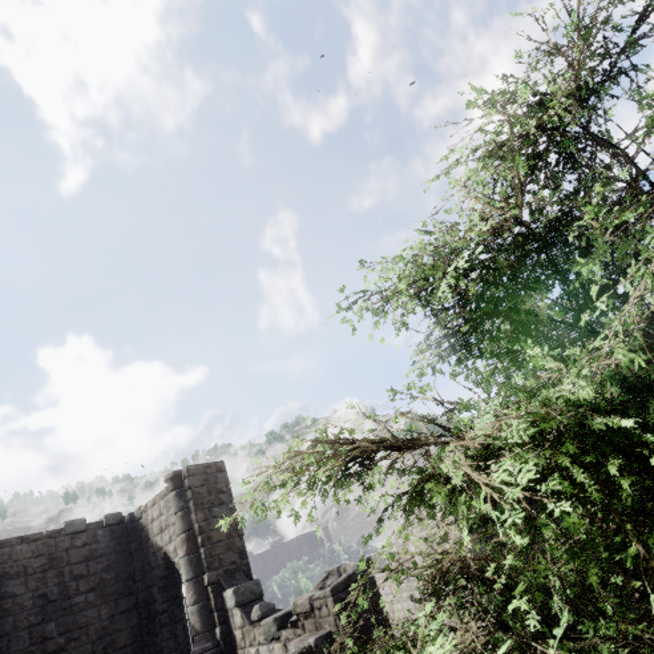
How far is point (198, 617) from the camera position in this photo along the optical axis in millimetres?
10930

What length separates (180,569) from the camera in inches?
505

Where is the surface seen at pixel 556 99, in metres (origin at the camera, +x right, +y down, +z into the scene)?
(1.95, -1.90, 3.61)

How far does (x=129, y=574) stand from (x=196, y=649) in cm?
518

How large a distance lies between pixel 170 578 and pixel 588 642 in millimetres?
13732

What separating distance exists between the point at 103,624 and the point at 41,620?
1697mm

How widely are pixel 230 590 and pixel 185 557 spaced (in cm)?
170

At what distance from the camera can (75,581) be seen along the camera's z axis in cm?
1360

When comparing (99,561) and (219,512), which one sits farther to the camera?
(99,561)

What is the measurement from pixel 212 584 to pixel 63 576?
5.78 metres

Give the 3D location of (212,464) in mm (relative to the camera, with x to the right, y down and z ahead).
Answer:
(-3509, 4341, 13190)

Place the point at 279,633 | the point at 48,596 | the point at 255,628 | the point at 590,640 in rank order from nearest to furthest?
the point at 590,640 → the point at 279,633 → the point at 255,628 → the point at 48,596

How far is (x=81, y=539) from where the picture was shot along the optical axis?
1435 cm

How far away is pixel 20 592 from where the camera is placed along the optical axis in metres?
12.7

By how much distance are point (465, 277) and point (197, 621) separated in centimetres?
1171

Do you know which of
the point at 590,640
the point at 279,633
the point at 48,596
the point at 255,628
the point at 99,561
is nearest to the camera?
the point at 590,640

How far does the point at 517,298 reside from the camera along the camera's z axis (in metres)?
3.85

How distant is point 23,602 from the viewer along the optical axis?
41.4 feet

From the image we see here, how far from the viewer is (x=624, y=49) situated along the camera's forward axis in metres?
3.20

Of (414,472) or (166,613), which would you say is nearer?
(414,472)

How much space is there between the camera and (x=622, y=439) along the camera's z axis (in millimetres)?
2235

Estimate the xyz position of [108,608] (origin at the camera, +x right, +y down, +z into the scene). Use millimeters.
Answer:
(-7033, 9186, 13682)
